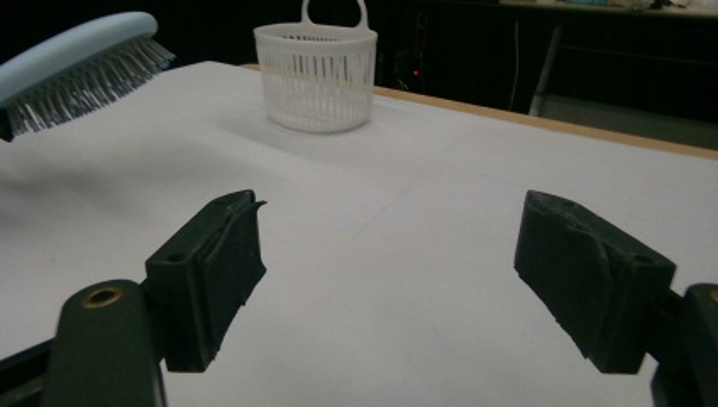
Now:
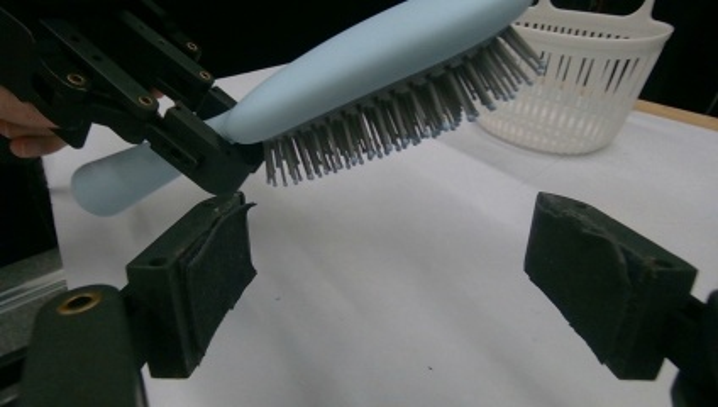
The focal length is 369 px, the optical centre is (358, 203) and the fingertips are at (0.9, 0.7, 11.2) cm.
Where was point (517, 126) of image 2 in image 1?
[295, 115]
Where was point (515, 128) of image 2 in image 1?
[294, 116]
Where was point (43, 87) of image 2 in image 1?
out of view
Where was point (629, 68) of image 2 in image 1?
[356, 62]
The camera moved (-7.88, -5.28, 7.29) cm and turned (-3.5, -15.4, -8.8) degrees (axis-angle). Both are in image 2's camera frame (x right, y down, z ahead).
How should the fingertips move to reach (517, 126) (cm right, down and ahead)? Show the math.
In image 1: (295, 115)
Lens distortion: small
Without the rotation = (295, 115) rotated by (3.5, 15.4, 8.8) degrees = (410, 90)
Shift in x = 410 - 517 = -107 px
Pixels from centre = 410 - 358 = 52 px
Depth = (focal length * move right - pixels from centre * move ahead) / shift = (369 * (-7.88) - 52 * 7.29) / (-107) = (-2907.72 - 379.08) / (-107) = -3286.8 / (-107) = 30.7 cm
Right of the camera = (x - centre x) * depth / focal length = (517 - 358) * 30.7 / 369 = 13.2 cm
Down from the camera = (y - centre y) * depth / focal length = (126 - 203) * 30.7 / 369 = -6.4 cm
From the fingertips = (right, down, depth) - fingertips = (13.2, -6.4, 30.7) - (0.9, 0.7, 11.2) = (12.3, -7.1, 19.5) cm
Between the fingers? no
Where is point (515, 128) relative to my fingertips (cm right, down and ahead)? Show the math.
In image 1: (294, 116)
Lens distortion: small
Without the rotation = (294, 116) rotated by (3.5, 15.4, 8.8) degrees = (409, 91)
Shift in x = 409 - 515 = -106 px
Pixels from centre = 409 - 358 = 51 px
Depth = (focal length * move right - pixels from centre * move ahead) / shift = (369 * (-7.88) - 51 * 7.29) / (-106) = (-2907.72 - 371.79) / (-106) = -3279.51 / (-106) = 30.9 cm
Right of the camera: about 13.3 cm
Down from the camera: about -6.3 cm
From the fingertips = (right, down, depth) - fingertips = (13.3, -6.3, 30.9) - (0.9, 0.7, 11.2) = (12.4, -7.0, 19.7) cm
Between the fingers? no
